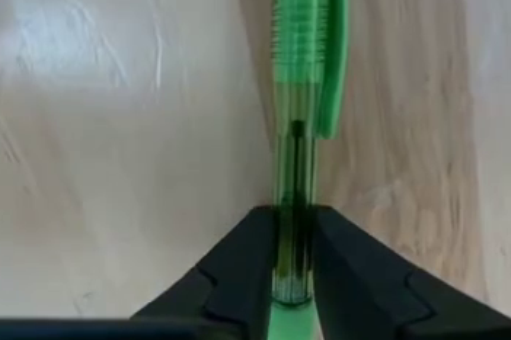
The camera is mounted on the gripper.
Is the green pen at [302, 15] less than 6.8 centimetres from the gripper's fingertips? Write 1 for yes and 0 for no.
1
